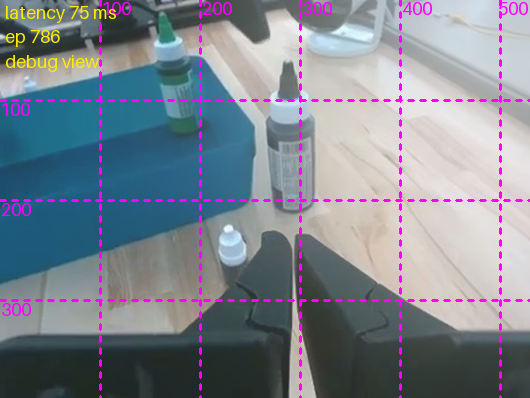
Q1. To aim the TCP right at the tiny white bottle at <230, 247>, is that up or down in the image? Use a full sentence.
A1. In the wrist camera image, pointing straight at the tiny white bottle at <230, 247> requires the gripper to move down.

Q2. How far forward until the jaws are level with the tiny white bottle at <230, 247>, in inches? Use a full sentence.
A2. Measured along the approach axis, the fingertips are short of the tiny white bottle at <230, 247> by 4.8 inches.

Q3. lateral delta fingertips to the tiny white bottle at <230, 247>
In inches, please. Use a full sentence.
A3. Measured left/right from the fingertips, the tiny white bottle at <230, 247> sits 1.0 inches left.

